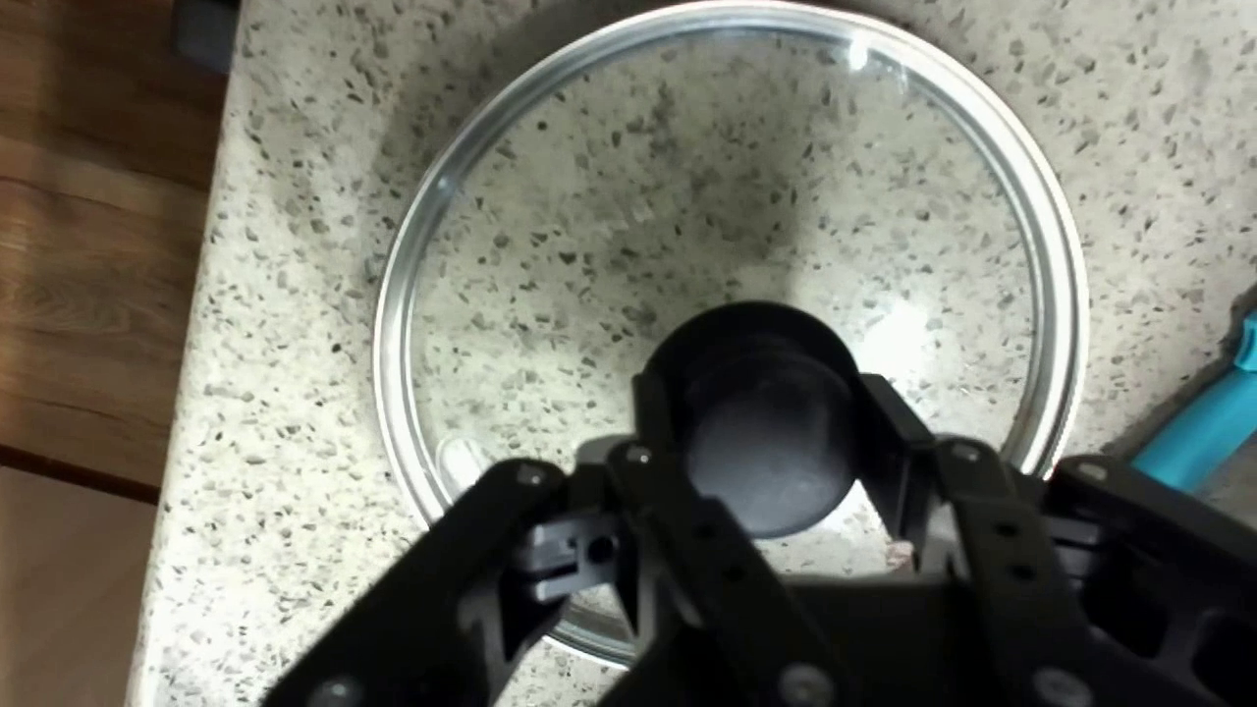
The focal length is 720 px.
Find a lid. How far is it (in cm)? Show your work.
Pixel: (748, 150)
Opposite edges: (385, 277), (1071, 222)
Span in the image = sqrt((1071 - 385)**2 + (277 - 222)**2) = 688 px
Real span ~ 18.7 cm
Distance from the camera = focal length * real span / span in the image = 720 * 18.7 / 688 = 19.6 cm
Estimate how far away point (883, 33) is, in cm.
18.1
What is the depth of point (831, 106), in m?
0.188
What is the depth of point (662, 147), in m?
0.191
